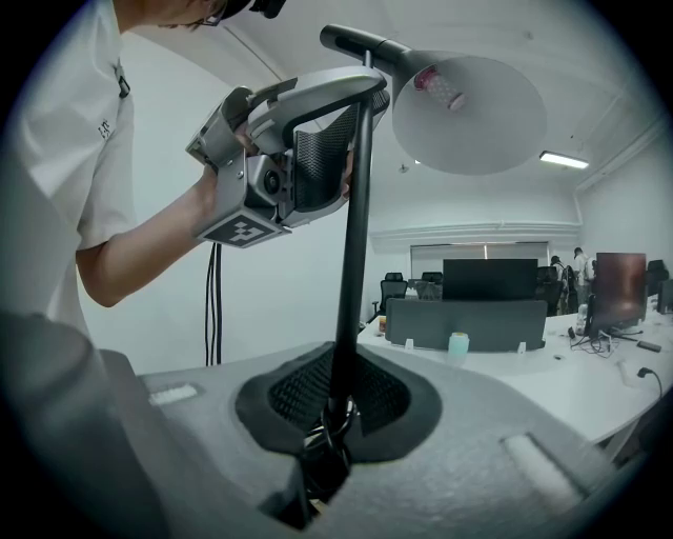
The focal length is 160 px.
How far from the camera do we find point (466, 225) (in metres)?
2.774

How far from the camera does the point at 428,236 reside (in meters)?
3.279

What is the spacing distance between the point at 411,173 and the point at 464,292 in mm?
3240

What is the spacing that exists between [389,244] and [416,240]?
0.656 metres

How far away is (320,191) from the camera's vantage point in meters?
0.129

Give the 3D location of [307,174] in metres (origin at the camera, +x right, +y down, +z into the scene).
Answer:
(-0.026, -0.077, 0.123)

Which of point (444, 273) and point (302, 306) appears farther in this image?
point (302, 306)

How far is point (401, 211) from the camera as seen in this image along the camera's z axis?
3.392 meters

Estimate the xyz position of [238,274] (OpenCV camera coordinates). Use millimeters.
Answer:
(-738, 66, 1064)

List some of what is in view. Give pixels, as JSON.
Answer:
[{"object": "pole", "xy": [352, 243]}, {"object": "shade", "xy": [467, 111]}]

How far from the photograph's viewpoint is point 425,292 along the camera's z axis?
2.327 m

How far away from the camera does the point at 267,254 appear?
1.289 metres

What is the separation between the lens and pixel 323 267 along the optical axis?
6.416ft

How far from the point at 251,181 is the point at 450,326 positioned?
911 millimetres

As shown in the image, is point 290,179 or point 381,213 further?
point 381,213

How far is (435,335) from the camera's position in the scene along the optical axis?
0.694 metres

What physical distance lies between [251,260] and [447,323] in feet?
4.443

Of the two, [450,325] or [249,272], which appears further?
[249,272]
